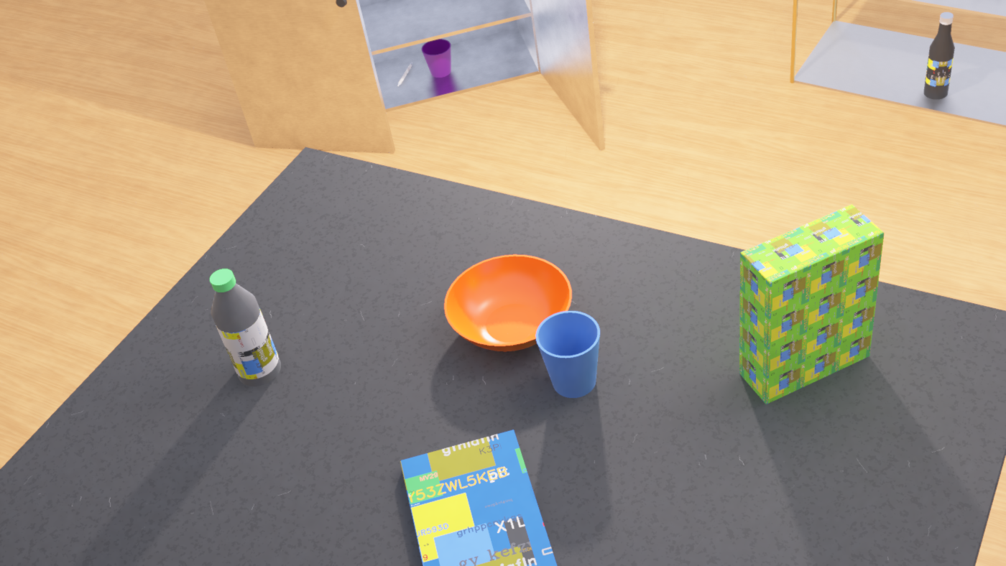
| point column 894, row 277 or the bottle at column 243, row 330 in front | bottle at column 243, row 330 |
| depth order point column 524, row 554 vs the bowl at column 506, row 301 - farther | bowl at column 506, row 301 |
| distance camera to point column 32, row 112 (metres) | 3.60 |
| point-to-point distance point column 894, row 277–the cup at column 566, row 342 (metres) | 1.35 |
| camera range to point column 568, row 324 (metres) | 1.52 |
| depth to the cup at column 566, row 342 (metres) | 1.54 |
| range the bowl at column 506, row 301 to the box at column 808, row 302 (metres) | 0.45 |
